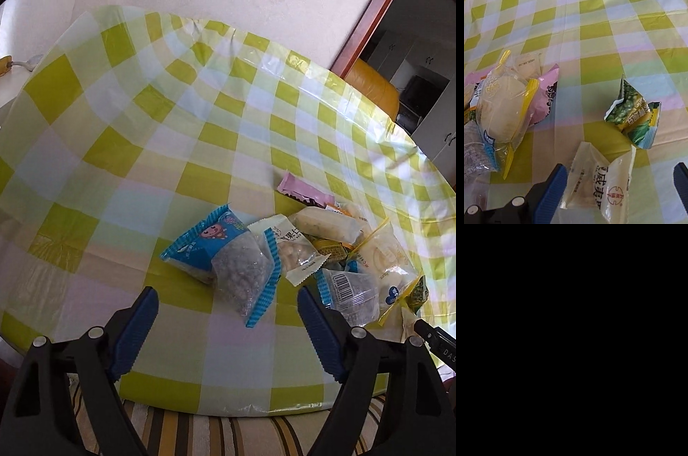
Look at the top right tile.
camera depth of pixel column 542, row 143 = 0.180 m.
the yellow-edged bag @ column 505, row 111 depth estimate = 0.142 m.
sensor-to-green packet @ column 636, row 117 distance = 0.145 m.
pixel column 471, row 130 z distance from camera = 0.172 m.
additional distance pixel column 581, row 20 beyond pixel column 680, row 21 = 0.076 m.
